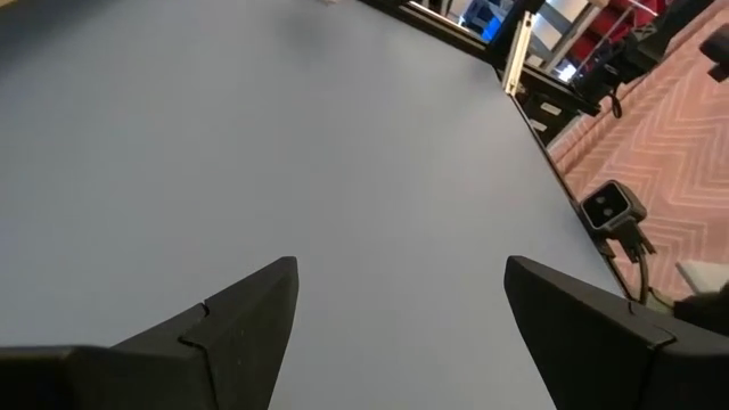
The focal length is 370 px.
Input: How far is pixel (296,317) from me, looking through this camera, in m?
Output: The camera is 0.193 m from pixel (296,317).
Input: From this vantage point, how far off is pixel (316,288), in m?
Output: Somewhere near 0.211 m.
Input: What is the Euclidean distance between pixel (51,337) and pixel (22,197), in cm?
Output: Around 7.7 cm.
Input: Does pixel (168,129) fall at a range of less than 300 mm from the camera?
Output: yes
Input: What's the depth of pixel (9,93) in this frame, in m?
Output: That's 0.211 m.
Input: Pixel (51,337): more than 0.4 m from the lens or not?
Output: no
